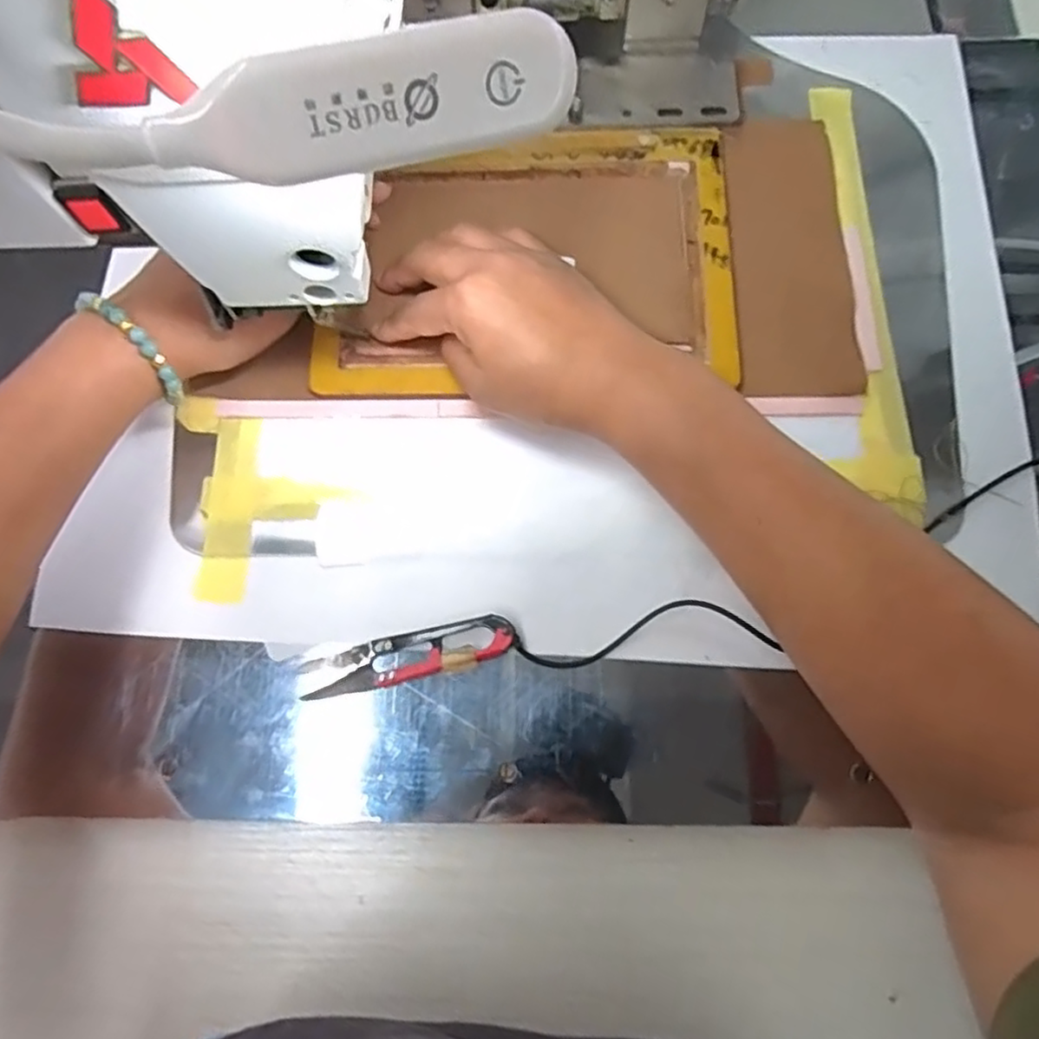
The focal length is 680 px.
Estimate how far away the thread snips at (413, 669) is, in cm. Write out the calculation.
Edges: (301, 695), (515, 642)
Real size ≈ 10.5 cm
Size in pixels = sqrt((515 - 301)^2 + (695 - 642)^2) = 220 px
Depth = focal length * real size / size in pixels = 680 * 10.5 / 220 = 32.5 cm
